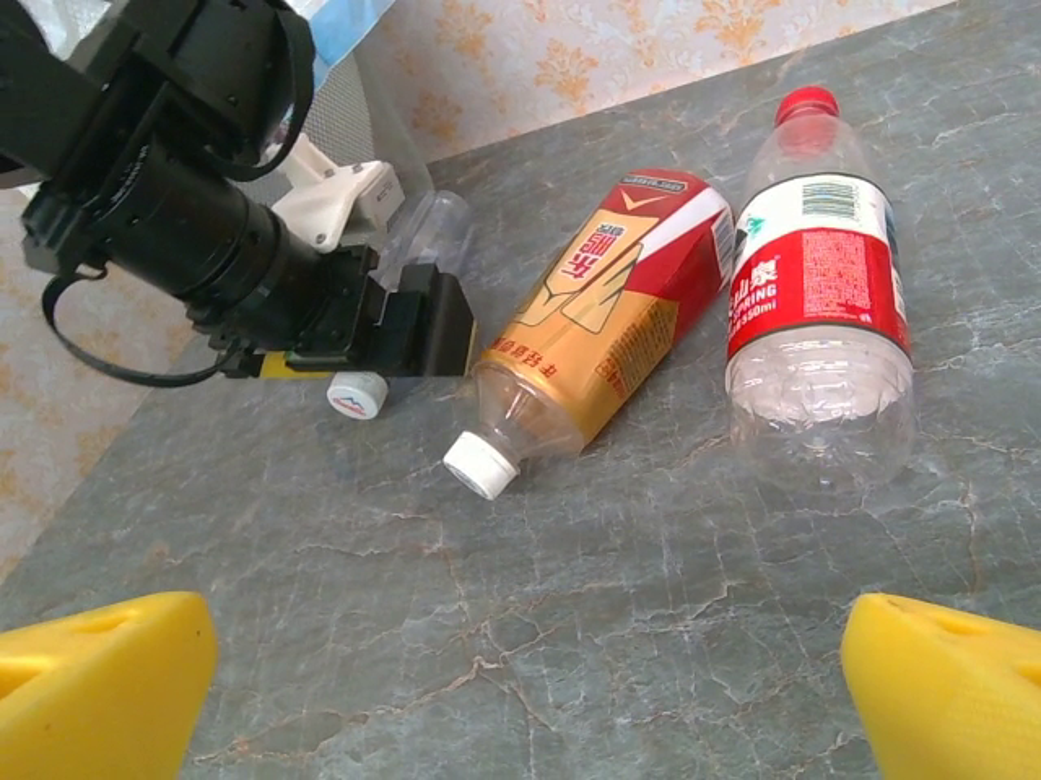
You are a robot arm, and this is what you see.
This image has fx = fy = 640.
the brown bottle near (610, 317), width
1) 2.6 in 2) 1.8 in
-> 1
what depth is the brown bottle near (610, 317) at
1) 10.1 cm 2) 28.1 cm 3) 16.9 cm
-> 2
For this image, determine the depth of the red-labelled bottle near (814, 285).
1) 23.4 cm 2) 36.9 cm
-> 1
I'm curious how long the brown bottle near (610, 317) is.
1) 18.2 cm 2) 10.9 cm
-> 1
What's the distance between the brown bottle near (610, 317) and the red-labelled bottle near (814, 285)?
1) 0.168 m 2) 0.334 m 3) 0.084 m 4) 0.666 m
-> 3
